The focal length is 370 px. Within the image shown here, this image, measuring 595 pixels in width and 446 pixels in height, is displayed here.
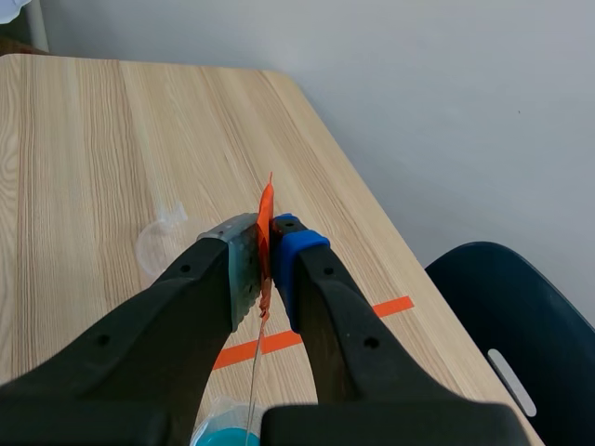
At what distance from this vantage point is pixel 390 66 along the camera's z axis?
2.821 feet

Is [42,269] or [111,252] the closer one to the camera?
[42,269]

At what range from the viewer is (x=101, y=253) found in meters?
0.47

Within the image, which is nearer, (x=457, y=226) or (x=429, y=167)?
(x=429, y=167)

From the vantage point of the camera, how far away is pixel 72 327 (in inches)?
15.76

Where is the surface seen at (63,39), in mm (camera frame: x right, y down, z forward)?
(-649, -494, 974)

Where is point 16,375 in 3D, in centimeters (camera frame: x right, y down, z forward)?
(-28.6, 15.5, 35.8)

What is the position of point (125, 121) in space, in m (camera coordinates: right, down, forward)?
(-0.315, -0.177, 0.640)

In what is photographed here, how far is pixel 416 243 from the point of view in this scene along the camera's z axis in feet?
4.08

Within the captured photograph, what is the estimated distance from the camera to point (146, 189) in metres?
0.56

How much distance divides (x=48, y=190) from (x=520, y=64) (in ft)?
3.07

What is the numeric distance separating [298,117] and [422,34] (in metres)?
0.33

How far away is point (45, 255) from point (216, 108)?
0.43m

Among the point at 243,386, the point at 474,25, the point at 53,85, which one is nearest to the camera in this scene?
the point at 243,386

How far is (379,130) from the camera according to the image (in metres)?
0.98

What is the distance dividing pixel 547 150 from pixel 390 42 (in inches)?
19.15

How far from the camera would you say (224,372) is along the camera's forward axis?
417 mm

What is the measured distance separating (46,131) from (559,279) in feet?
4.80

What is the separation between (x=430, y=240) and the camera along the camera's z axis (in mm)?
1220

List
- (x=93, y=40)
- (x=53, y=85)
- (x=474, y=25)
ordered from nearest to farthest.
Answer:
1. (x=53, y=85)
2. (x=474, y=25)
3. (x=93, y=40)

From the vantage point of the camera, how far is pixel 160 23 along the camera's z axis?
892 millimetres

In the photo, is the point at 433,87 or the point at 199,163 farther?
the point at 433,87

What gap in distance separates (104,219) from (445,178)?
880mm
